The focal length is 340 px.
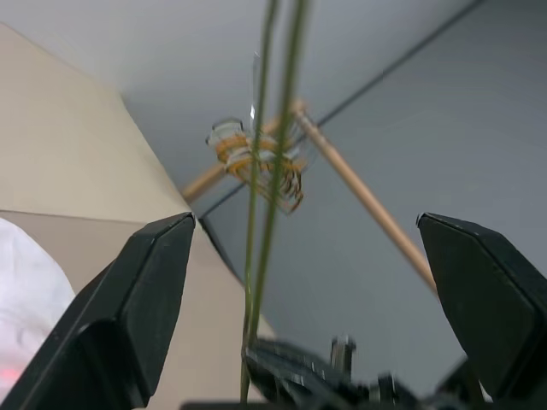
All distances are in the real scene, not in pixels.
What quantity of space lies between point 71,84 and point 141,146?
0.165m

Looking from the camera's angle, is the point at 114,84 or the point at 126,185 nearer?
the point at 126,185

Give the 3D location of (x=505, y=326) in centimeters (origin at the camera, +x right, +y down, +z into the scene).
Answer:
(4.7, 2.5, 6.8)

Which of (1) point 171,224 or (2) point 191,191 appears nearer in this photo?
(1) point 171,224

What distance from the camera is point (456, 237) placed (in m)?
0.087

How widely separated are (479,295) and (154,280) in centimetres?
7.3

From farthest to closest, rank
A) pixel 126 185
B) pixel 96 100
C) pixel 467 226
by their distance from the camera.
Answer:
1. pixel 96 100
2. pixel 126 185
3. pixel 467 226

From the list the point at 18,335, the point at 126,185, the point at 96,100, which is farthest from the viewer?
the point at 96,100

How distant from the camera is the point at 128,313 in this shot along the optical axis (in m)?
0.061

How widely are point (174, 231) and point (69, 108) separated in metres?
0.563

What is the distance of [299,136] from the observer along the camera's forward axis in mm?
716

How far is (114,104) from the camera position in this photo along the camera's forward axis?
72.4 cm

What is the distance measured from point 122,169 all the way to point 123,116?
234mm

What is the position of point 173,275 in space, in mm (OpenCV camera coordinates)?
(-26, 18, 85)

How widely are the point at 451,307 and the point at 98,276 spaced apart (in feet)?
0.284

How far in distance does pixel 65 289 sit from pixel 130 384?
0.237m

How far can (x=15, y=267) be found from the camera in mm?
250

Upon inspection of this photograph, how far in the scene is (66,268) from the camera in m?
0.306

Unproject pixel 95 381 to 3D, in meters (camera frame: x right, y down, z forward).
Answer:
(-0.032, 0.032, 0.060)

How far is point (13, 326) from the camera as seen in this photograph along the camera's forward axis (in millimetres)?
220

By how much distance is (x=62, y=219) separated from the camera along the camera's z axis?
0.348m

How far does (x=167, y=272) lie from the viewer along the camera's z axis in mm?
81

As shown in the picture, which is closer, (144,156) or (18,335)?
(18,335)
